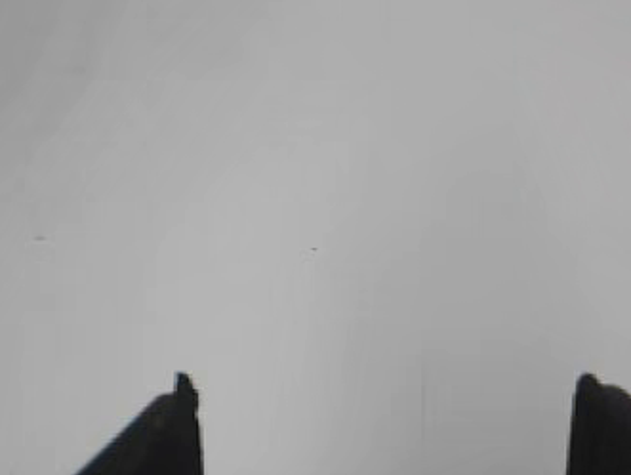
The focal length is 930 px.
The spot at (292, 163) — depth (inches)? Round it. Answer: 17
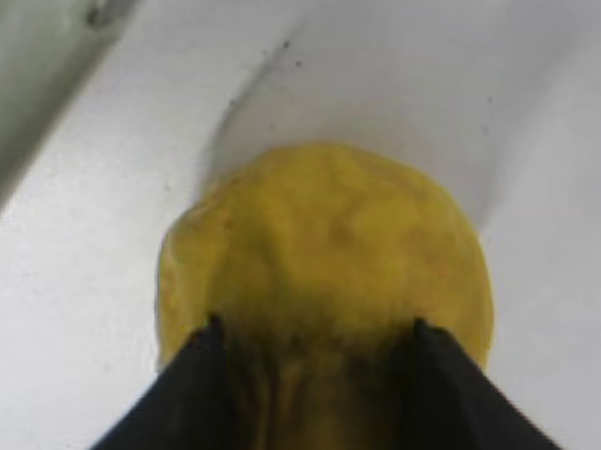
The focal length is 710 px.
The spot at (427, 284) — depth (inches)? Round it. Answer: 5
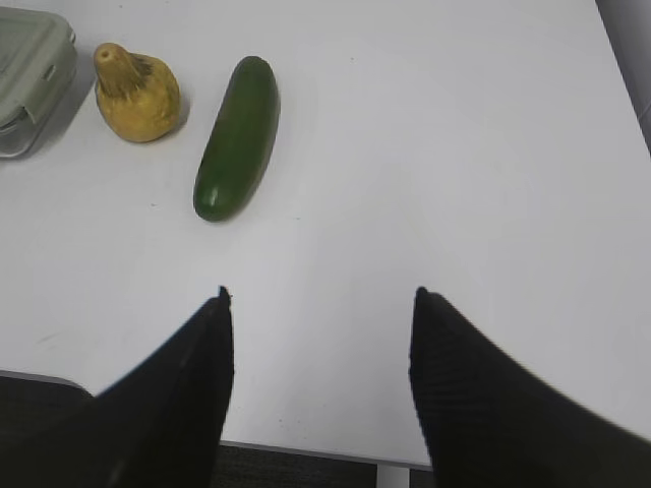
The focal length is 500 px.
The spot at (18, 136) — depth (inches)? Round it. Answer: 16
